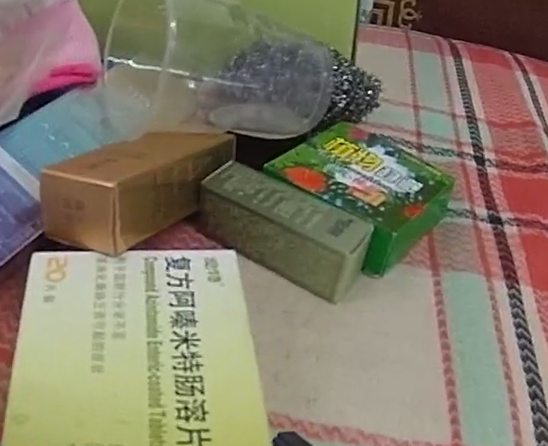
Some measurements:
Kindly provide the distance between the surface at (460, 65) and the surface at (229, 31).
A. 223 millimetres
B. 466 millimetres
A.

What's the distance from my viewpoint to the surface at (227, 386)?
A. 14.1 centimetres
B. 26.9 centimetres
A.

